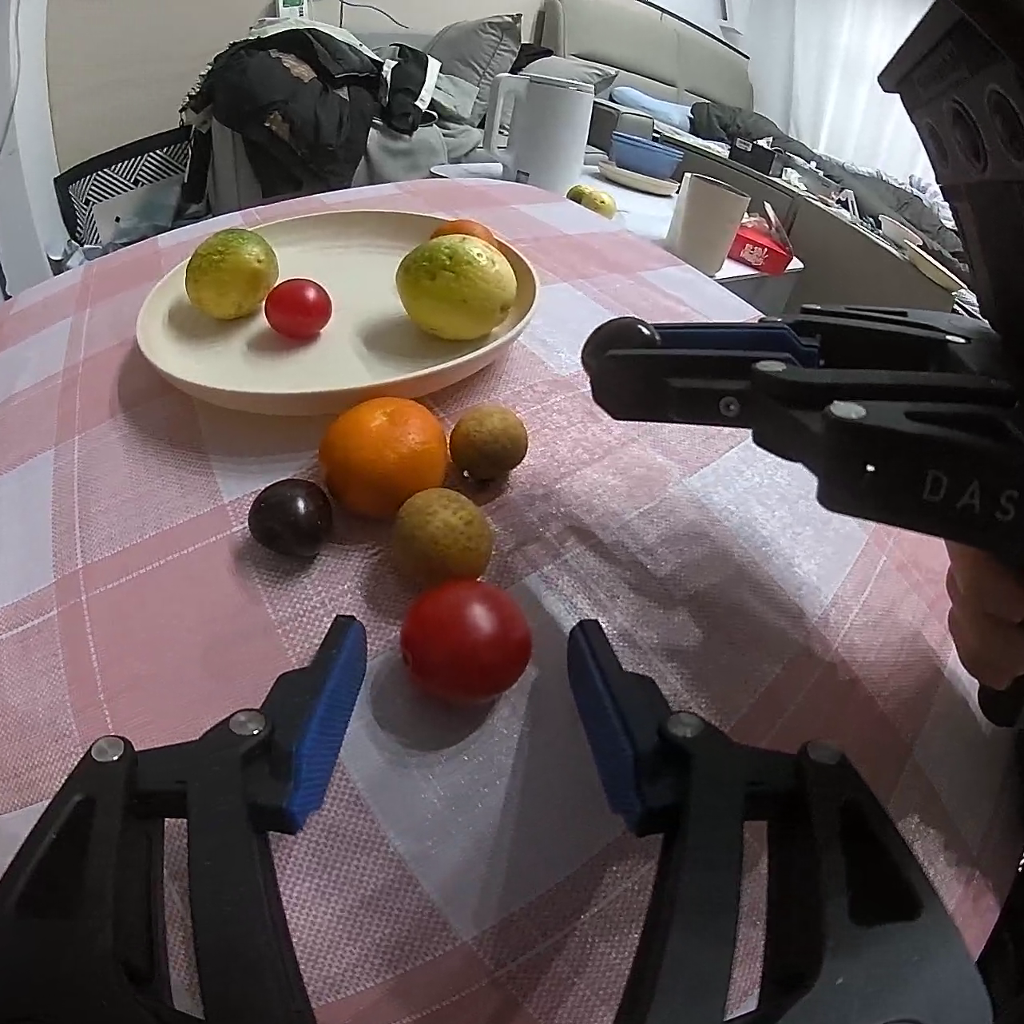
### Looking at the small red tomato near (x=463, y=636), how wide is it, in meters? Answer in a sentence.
The estimated width of the small red tomato near (x=463, y=636) is 0.031 meters.

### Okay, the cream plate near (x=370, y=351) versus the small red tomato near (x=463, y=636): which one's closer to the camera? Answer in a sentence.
Depth-wise, of the cream plate near (x=370, y=351) and the small red tomato near (x=463, y=636), the nearer is the small red tomato.

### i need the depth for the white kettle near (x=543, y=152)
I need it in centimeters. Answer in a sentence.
In camera coordinates, the white kettle near (x=543, y=152) has a depth of 67.7 centimeters.

